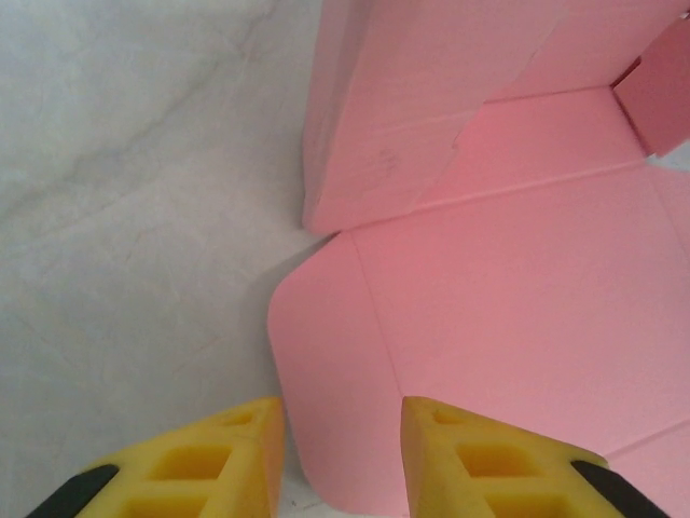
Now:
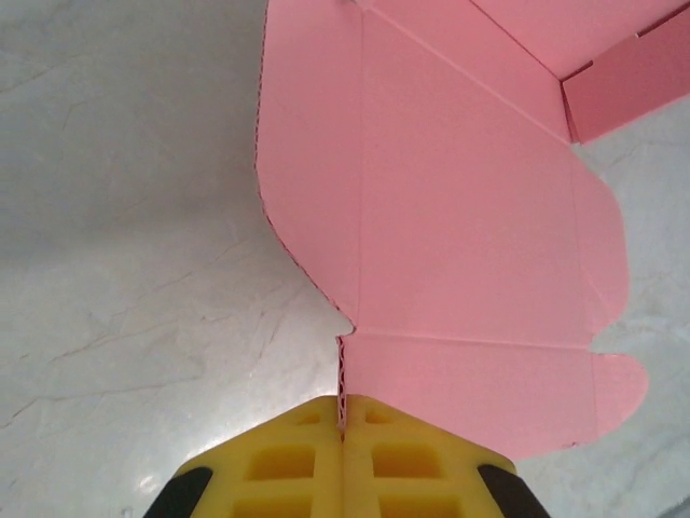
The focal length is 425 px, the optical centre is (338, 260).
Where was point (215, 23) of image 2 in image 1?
[302, 128]
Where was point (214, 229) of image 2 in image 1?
[310, 359]
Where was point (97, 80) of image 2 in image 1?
[177, 194]
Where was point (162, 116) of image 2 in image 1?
[247, 226]
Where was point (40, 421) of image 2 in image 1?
out of view
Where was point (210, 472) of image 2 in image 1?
on the gripper
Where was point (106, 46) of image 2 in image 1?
[188, 160]
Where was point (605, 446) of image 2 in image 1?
out of view
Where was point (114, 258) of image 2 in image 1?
[186, 407]
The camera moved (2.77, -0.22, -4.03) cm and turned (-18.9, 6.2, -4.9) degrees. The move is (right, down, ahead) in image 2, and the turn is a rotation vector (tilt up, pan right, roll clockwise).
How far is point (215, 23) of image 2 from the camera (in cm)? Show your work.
Same point in image 1: (302, 128)
Lens distortion: small
Without the rotation = (302, 128) rotated by (18.9, -6.2, 4.9) degrees = (264, -60)
Shift in y = -60 - 23 = -83 px
Pixels from centre = -60 - 260 = -320 px
Depth = (focal length * move down - pixels from centre * move ahead) / shift = (425 * (-0.22) - (-320) * (-4.03)) / (-83) = (-93.5 - 1289.6) / (-83) = -1383.1 / (-83) = 16.7 cm
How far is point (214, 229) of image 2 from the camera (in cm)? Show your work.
Same point in image 1: (310, 359)
Lens distortion: small
Without the rotation = (310, 359) rotated by (18.9, -6.2, 4.9) degrees = (262, 213)
Shift in x = 262 - 214 = 48 px
Pixels from centre = 262 - 338 = -76 px
Depth = (focal length * move right - pixels from centre * move ahead) / shift = (425 * 2.77 - (-76) * (-4.03)) / 48 = (1177.25 - 306.28) / 48 = 870.97 / 48 = 18.1 cm
